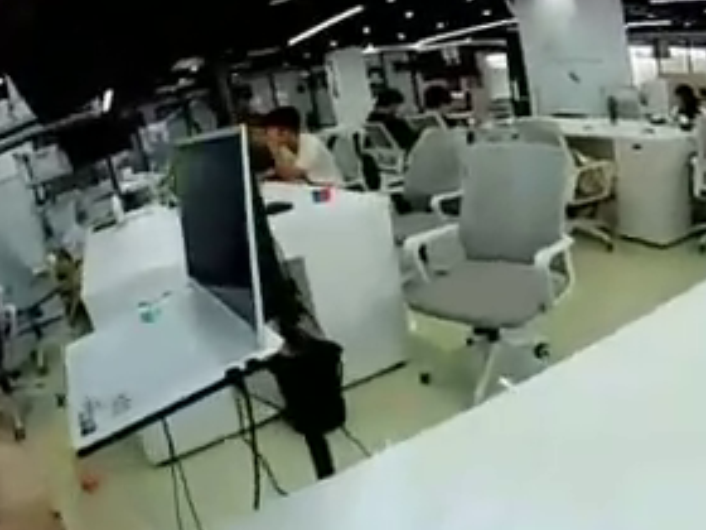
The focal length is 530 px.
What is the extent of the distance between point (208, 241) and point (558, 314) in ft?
7.424

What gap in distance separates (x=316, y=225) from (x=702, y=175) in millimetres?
2606

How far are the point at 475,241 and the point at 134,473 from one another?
1675mm

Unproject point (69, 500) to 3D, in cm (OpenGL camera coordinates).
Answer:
(-115.8, -90.4, -176.2)

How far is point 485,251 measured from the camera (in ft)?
6.843

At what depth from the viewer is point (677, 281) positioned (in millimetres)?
2727

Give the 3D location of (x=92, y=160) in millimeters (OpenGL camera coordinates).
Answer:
(-2161, 960, -4036)

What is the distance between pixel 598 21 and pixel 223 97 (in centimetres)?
582.9

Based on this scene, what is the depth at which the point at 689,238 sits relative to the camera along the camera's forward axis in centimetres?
334.1

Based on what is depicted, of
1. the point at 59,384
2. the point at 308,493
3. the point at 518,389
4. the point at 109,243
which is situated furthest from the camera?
the point at 59,384

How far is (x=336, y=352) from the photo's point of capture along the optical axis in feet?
6.210

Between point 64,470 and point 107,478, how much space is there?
0.292m

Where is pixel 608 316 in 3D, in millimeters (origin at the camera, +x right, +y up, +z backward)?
(1298, -219, -2466)

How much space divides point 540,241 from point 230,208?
5.144 feet

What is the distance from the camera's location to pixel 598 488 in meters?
0.459

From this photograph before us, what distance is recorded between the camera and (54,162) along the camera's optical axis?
13.030 ft

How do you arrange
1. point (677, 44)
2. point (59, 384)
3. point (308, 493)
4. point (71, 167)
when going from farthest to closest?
1. point (677, 44)
2. point (71, 167)
3. point (59, 384)
4. point (308, 493)

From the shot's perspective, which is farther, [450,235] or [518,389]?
[450,235]

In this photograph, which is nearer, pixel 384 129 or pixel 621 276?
pixel 621 276

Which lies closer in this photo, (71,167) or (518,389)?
(518,389)

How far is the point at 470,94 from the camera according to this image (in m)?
4.834

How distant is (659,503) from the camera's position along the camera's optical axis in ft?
1.366

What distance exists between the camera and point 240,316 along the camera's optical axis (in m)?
0.631
